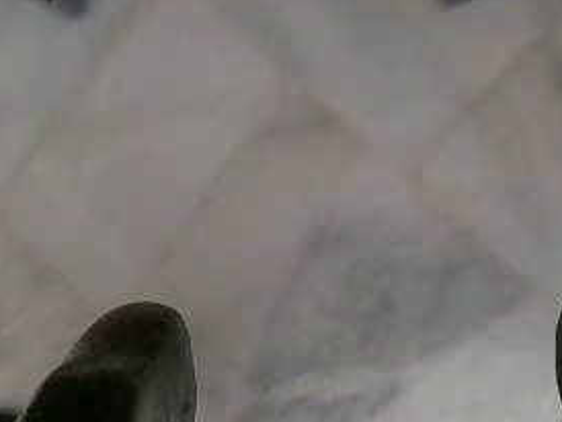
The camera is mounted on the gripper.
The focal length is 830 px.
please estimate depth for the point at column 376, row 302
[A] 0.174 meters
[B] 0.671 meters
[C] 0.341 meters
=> [B]
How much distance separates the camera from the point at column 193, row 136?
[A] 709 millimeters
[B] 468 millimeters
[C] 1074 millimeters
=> [A]
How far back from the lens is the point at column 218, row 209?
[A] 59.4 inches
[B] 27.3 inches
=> [B]
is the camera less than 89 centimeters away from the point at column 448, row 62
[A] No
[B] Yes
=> [B]
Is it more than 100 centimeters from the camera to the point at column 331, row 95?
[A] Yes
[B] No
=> [B]
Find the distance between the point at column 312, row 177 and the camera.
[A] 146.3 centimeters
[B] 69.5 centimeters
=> [B]
